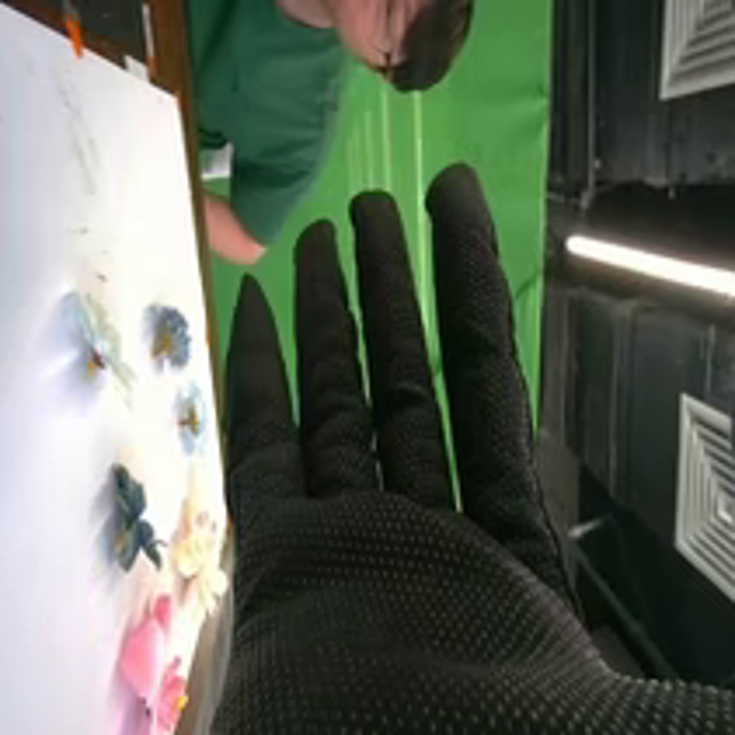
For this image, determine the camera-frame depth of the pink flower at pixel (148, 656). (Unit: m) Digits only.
0.26
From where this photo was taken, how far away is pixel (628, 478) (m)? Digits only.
2.03
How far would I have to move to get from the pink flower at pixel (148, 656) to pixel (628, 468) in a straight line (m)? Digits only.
2.33
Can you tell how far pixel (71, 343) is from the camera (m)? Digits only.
0.23
